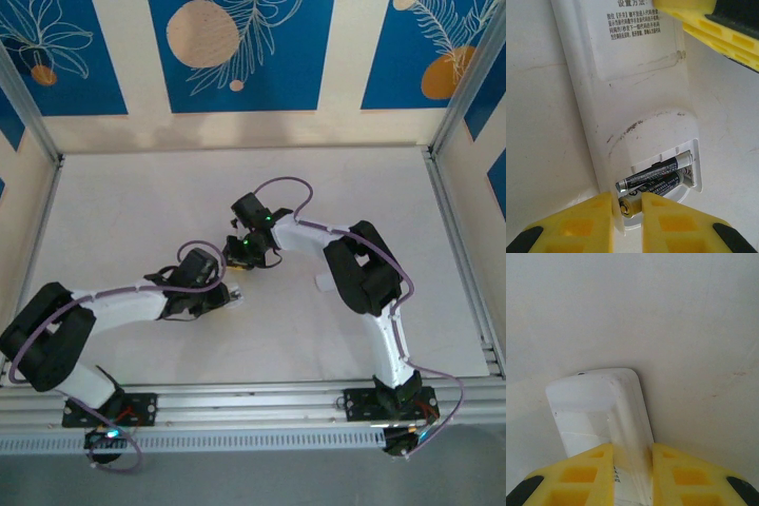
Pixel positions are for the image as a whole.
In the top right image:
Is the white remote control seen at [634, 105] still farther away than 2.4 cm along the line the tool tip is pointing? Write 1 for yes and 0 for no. 0
